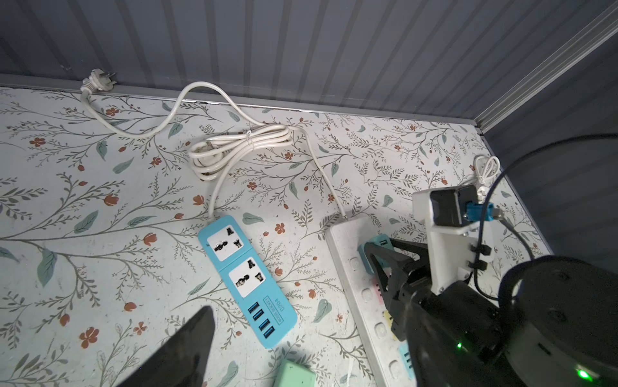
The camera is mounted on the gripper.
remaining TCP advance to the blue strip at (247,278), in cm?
13.7 centimeters along the approach axis.
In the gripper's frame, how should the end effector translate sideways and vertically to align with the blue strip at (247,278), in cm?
You'd move 7.5 centimeters left and 12.1 centimeters down.
